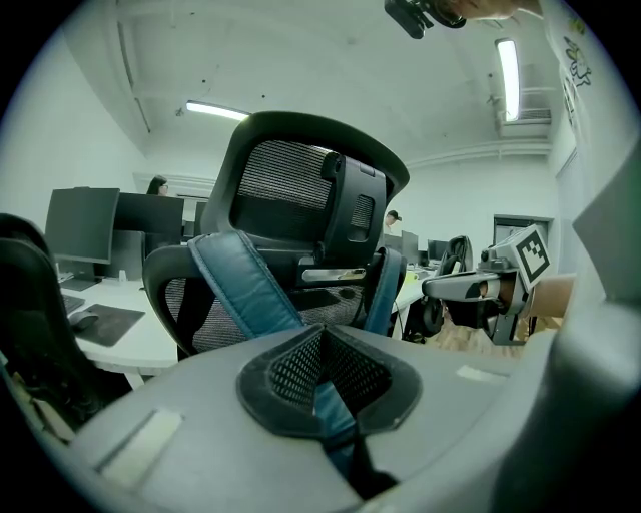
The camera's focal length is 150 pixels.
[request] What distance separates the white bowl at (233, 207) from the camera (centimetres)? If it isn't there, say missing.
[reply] missing
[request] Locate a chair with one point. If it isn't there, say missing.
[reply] (301, 200)
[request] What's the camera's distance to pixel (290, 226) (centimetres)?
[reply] 20.6
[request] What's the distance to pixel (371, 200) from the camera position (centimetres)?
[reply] 15.5
